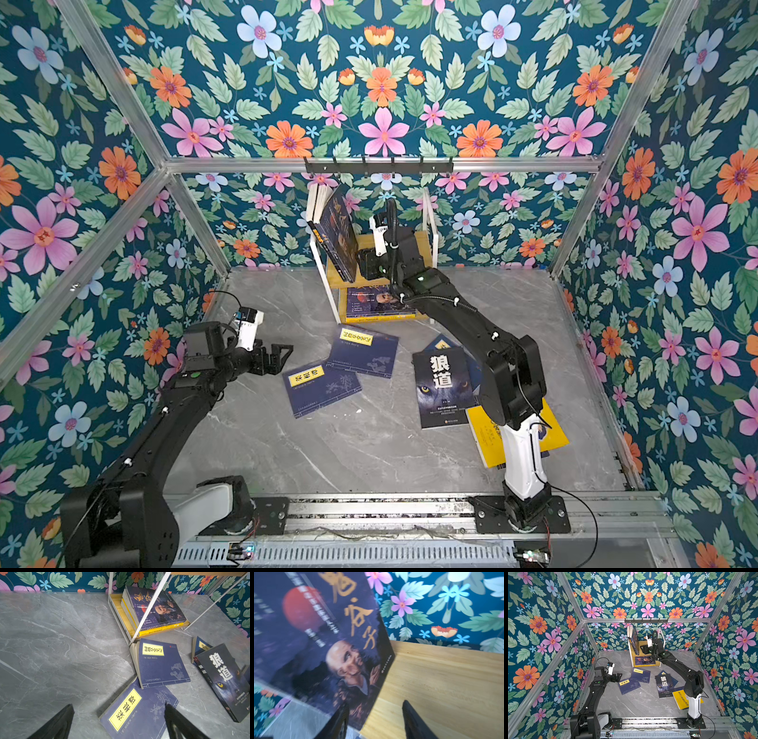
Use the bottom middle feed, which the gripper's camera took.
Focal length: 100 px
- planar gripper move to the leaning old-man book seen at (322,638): 5.5cm to the left, 5.1cm up
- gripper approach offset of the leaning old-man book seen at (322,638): 3.8cm
